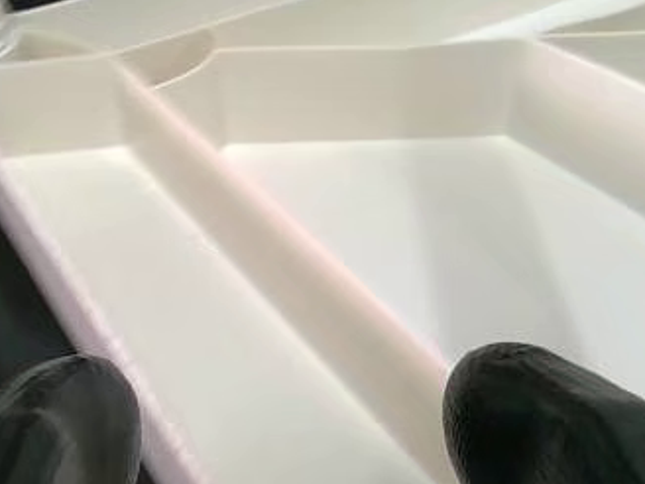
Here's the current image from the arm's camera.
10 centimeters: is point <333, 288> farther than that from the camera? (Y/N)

Y

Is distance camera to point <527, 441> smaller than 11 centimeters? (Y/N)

Y

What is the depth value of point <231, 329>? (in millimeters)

174 millimeters.

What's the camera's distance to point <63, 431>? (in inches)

I'd say 2.9 inches.

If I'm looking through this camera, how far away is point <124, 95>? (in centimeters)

23.1 centimeters, roughly.

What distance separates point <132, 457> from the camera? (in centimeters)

Roughly 10.1 centimeters from the viewpoint.

